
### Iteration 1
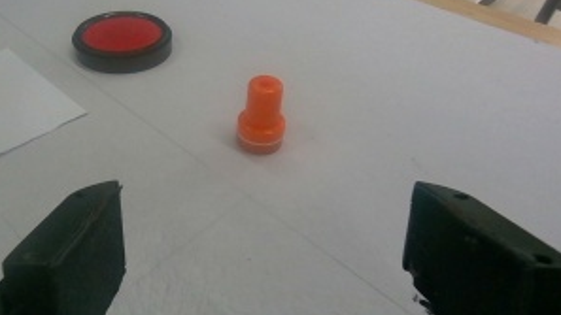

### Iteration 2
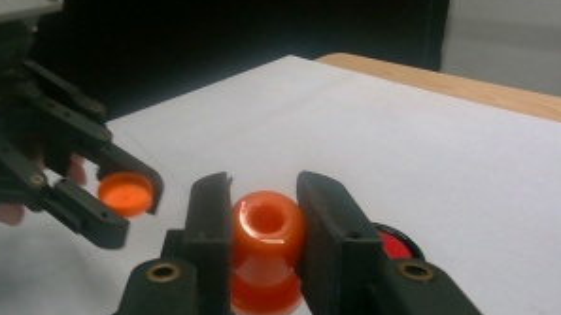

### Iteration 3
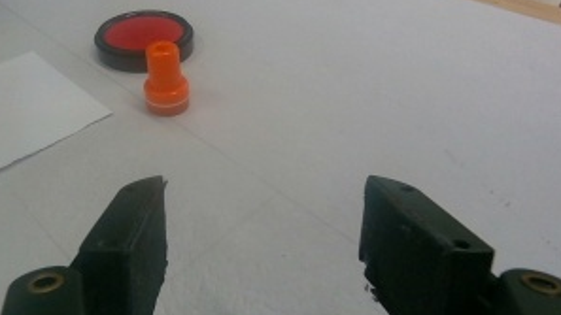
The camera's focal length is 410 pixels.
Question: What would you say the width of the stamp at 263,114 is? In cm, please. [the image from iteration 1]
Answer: 2.2

